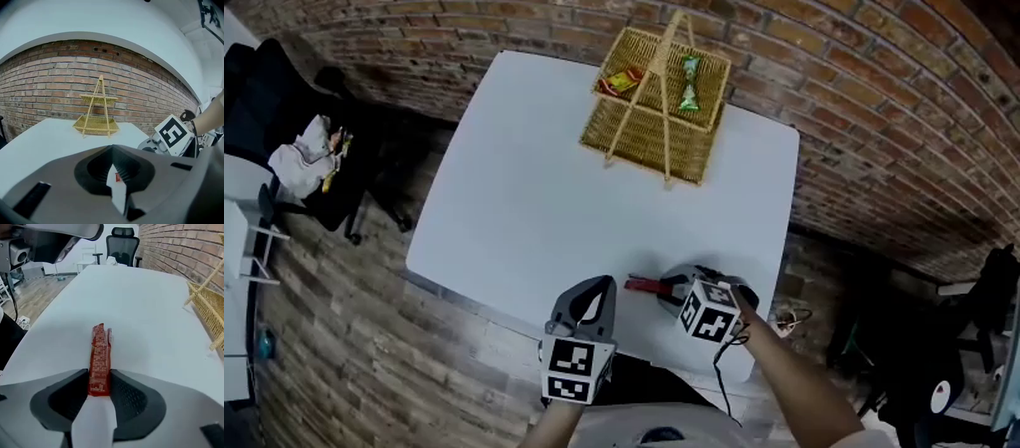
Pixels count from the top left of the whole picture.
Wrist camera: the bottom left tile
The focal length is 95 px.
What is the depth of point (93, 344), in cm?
11.9
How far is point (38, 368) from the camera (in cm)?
11.2
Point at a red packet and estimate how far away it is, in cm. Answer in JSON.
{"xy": [100, 359], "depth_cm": 11.0}
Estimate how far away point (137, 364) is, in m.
0.120
